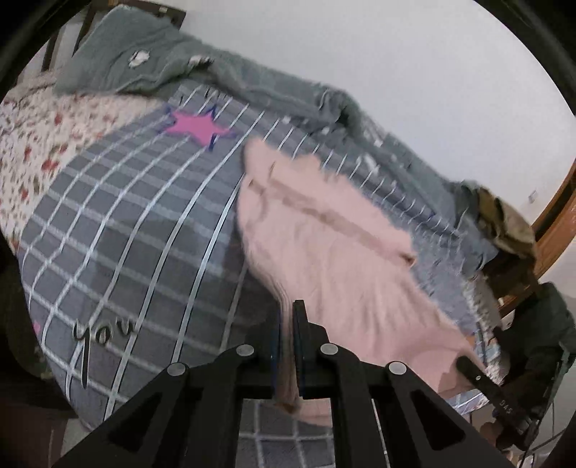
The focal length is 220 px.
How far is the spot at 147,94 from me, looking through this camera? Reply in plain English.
The picture puts the spot at 147,94 at a depth of 398 mm.
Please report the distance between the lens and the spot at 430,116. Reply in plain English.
The camera depth at the spot at 430,116 is 709 mm.
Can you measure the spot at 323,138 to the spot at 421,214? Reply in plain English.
As the crow flies, the spot at 323,138 to the spot at 421,214 is 379 mm.
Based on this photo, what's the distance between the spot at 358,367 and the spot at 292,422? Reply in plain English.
Going straight from the spot at 358,367 to the spot at 292,422 covers 159 mm.
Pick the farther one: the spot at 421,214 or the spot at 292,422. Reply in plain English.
Checking the spot at 421,214 against the spot at 292,422, the farther from the camera turns out to be the spot at 421,214.
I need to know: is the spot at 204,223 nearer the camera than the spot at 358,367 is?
nope
